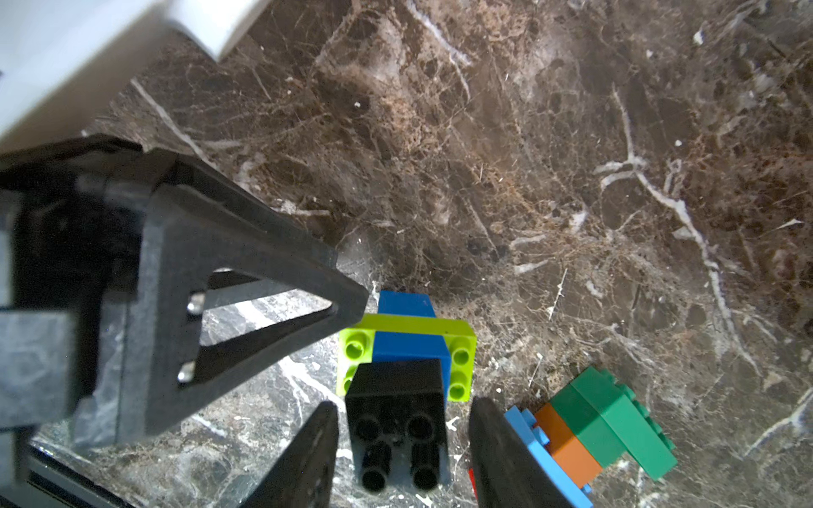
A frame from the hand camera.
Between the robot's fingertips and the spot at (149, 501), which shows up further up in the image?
The robot's fingertips
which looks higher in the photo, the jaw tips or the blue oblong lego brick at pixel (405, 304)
The blue oblong lego brick at pixel (405, 304)
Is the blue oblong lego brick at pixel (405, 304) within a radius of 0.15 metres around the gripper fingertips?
Yes
